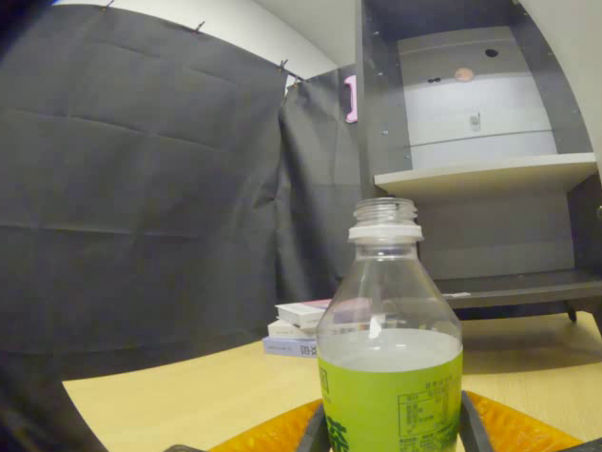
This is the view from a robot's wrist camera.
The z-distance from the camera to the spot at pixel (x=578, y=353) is 28.3 cm.
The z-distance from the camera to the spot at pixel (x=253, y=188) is 130.7 cm.
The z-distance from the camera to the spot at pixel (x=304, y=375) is 47.2 cm.
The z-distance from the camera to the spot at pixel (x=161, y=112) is 102.6 cm.
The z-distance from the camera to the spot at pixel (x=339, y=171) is 123.4 cm.
